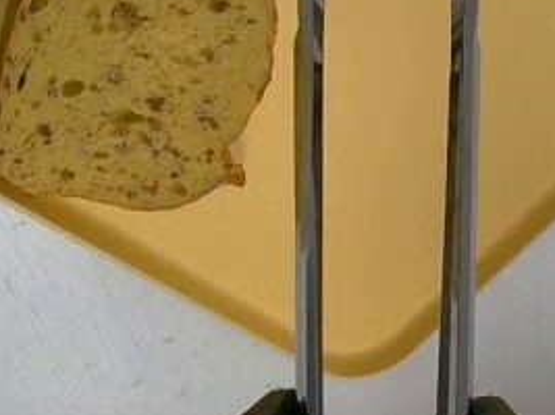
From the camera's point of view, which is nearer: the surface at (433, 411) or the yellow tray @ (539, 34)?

the yellow tray @ (539, 34)

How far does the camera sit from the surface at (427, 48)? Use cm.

around 32.9 centimetres

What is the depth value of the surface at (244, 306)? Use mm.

around 374 millimetres

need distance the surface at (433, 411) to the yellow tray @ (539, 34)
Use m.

around 0.218 metres

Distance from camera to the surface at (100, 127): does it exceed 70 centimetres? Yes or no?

no

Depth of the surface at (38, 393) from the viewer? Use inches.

around 14.8 inches

